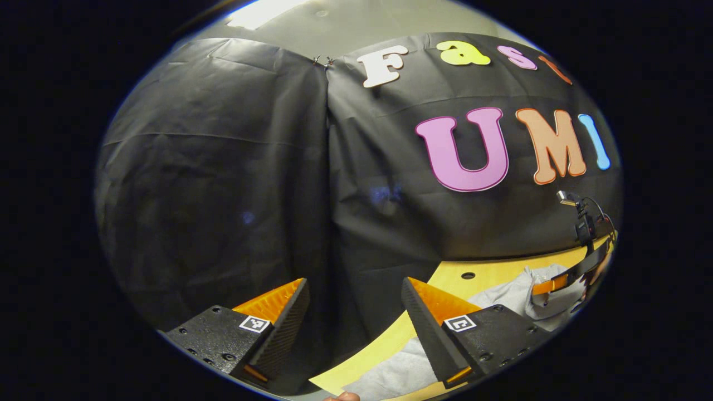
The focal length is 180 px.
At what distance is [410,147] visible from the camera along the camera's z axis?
0.616 metres

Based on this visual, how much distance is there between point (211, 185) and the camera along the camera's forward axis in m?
0.313

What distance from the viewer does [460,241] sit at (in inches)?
23.07

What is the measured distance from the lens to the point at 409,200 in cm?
64.8

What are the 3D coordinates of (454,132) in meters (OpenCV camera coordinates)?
(0.349, -0.285, 0.519)

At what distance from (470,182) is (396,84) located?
1.774 feet

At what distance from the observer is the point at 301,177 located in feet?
1.785

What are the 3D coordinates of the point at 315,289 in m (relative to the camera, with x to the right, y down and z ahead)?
(-0.140, 0.343, 0.539)

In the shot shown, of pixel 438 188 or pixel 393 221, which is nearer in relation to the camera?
pixel 438 188

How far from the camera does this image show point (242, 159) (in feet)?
1.248

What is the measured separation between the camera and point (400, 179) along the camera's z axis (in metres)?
0.652

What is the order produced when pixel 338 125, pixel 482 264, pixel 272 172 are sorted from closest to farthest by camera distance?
pixel 272 172
pixel 482 264
pixel 338 125

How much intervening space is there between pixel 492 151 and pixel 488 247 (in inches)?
15.89

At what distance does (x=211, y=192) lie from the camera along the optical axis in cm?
31.3

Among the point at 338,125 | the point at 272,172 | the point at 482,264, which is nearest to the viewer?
the point at 272,172

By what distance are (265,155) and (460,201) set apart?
25.64 inches

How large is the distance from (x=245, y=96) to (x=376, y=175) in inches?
22.58

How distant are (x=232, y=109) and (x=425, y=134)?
643mm

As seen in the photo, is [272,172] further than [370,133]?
No

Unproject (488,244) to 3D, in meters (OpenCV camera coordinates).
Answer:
(0.506, 0.182, 0.524)

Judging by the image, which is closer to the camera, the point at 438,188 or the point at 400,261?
the point at 438,188

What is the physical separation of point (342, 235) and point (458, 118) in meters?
0.681

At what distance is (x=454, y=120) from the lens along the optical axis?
0.508 meters
